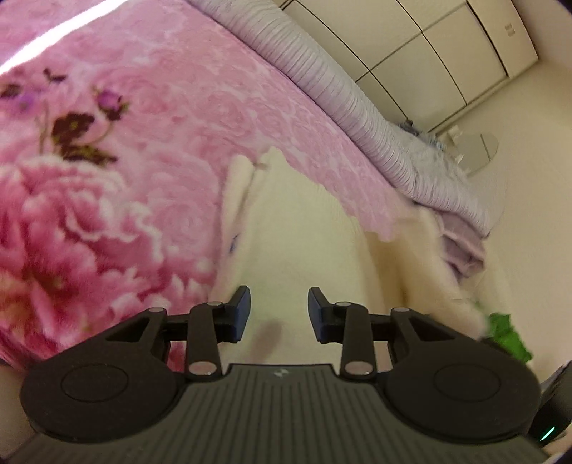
The image puts the folded lilac cloth at (461, 250) at a depth of 40.9 inches.
The distance between the camera and the pink floral bedspread at (107, 178) comes out to 6.3 inches.
Measured from the camera, the surface at (352, 309) is 4.0 inches away.
The camera is separated from the rolled lilac quilt at (340, 93) by 28.6 inches.
The distance between the camera and the surface at (158, 161) comes out to 8.3 inches.
Of the two, the surface at (489, 164) and the surface at (137, 23), the farther is the surface at (489, 164).
